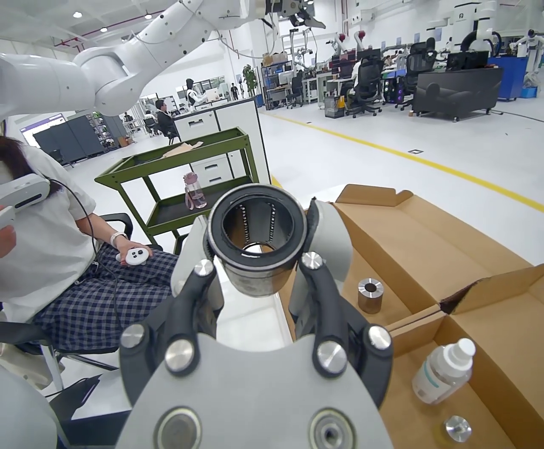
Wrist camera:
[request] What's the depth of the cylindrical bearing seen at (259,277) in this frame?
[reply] Somewhere near 0.10 metres.
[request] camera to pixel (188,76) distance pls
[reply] 5.96 metres or so.
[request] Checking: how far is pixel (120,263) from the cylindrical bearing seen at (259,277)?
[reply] Best guess: 0.76 metres.
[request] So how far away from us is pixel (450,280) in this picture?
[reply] I'd say 0.30 metres.
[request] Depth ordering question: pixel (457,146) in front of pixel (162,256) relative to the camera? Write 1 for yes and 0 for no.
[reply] 0
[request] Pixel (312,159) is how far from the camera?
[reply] Pixel (312,159) sits about 2.64 metres away.
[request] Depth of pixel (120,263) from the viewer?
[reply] About 0.67 metres.
